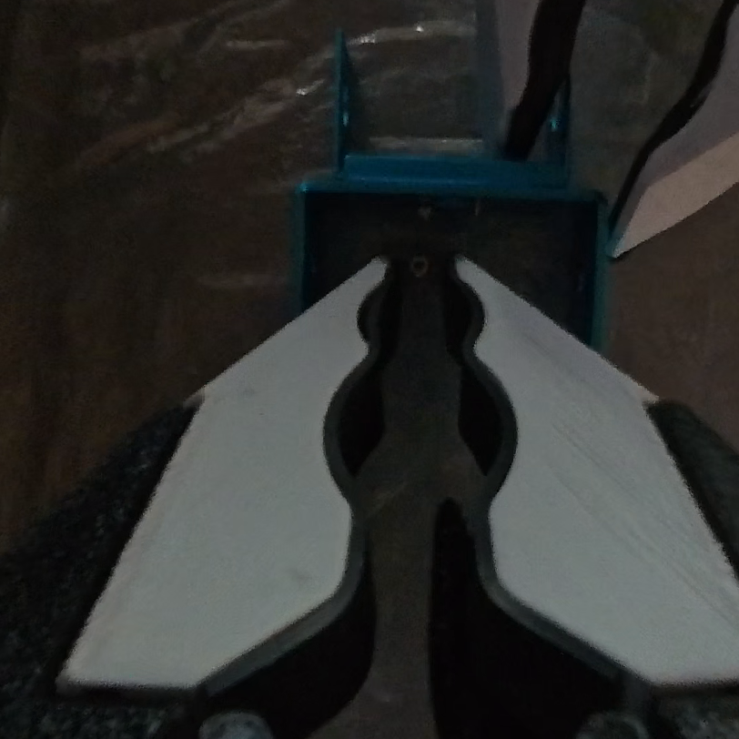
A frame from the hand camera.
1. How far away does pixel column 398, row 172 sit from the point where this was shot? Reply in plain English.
The picture puts pixel column 398, row 172 at a depth of 13.2 cm.
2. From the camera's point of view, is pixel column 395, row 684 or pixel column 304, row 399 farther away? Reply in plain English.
Given pixel column 304, row 399 and pixel column 395, row 684, the farther one from the lens is pixel column 395, row 684.
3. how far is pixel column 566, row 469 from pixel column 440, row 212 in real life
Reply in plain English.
The vector from pixel column 440, row 212 to pixel column 566, row 469 has a length of 8.1 cm.
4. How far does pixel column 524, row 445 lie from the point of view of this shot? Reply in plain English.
The camera's distance to pixel column 524, row 445 comes out to 8.8 cm.
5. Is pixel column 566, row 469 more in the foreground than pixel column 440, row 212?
Yes
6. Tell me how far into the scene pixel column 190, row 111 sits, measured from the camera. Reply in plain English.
The picture puts pixel column 190, row 111 at a depth of 15.7 cm.
